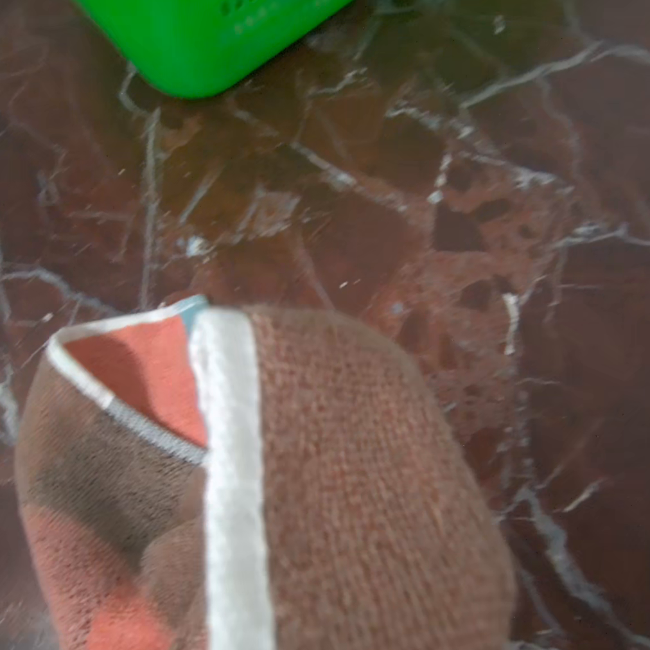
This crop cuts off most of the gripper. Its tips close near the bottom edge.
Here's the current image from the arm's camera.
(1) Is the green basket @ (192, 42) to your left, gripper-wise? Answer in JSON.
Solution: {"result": true}
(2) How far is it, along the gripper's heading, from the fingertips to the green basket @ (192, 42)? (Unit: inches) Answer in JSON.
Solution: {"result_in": 7}
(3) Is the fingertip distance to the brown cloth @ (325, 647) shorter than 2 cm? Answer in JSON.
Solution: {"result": false}
